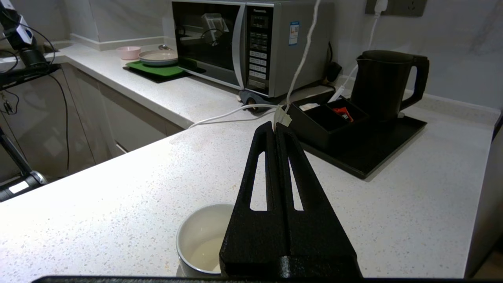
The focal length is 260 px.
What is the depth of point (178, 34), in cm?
92.0
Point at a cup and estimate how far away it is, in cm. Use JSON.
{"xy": [200, 239], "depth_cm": 28.6}
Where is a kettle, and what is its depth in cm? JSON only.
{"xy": [383, 85], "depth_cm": 60.0}
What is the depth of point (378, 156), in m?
0.54
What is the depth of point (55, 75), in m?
1.22
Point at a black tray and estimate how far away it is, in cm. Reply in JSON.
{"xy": [377, 151], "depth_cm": 56.2}
